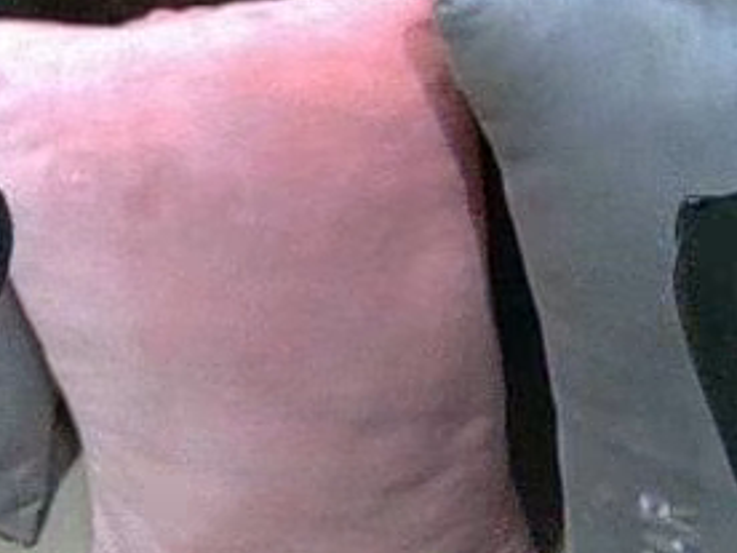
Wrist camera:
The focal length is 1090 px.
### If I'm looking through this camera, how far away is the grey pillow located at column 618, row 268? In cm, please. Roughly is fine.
43 cm from the camera.

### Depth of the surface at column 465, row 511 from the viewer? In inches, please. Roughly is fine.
22 in from the camera.

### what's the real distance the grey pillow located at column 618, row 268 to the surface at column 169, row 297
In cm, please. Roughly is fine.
19 cm or so.

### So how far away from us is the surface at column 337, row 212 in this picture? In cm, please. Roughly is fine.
45 cm, roughly.

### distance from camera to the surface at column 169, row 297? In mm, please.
485 mm or so.

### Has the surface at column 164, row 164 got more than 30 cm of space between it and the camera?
yes

